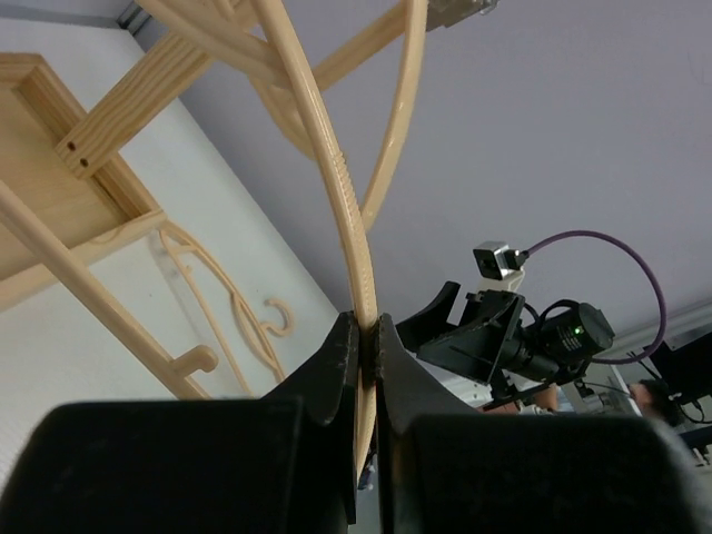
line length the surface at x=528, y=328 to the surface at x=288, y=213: 55 cm
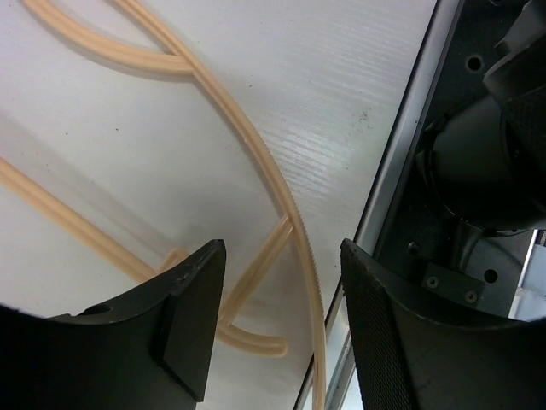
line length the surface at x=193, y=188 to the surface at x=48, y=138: 8 cm
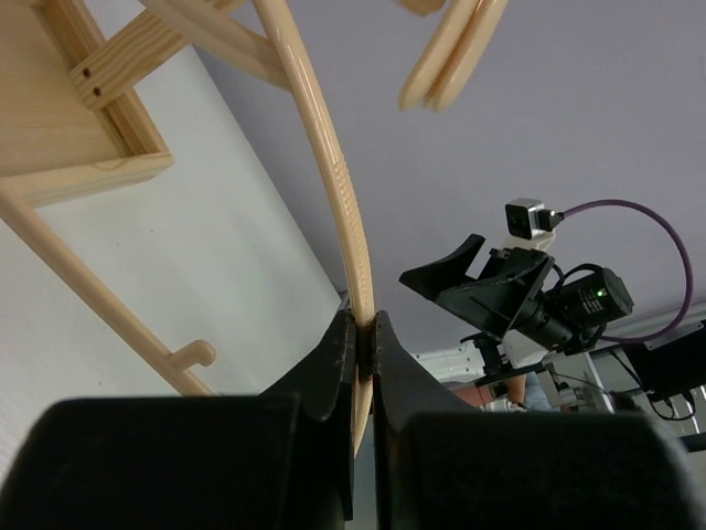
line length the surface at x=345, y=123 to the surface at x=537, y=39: 36 cm
